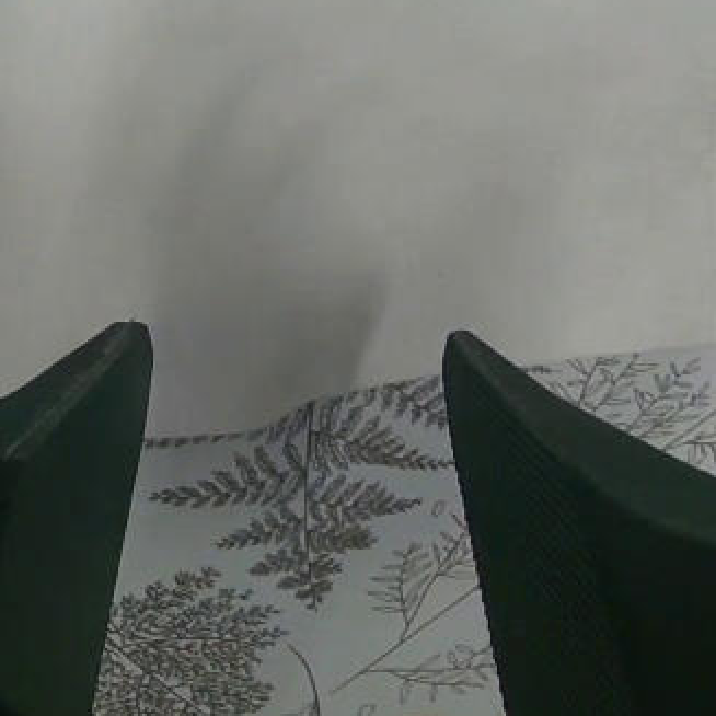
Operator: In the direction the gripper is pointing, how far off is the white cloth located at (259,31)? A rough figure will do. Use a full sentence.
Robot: Counting only the direction the gripper points, the white cloth located at (259,31) is ahead of the jaw tips by 4 centimeters.
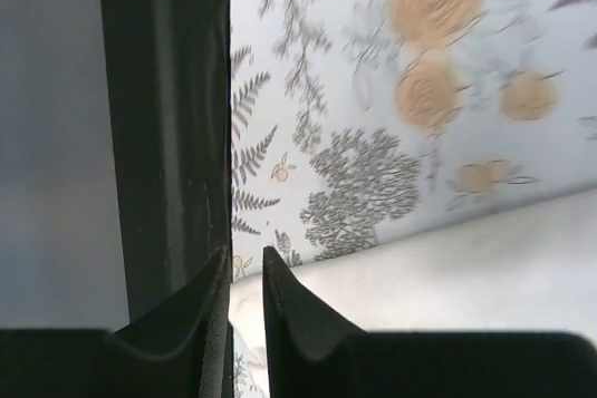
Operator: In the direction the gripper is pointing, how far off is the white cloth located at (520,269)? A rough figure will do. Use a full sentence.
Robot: Counting only the direction the gripper points, the white cloth located at (520,269) is ahead of the jaw tips by 2 centimeters.
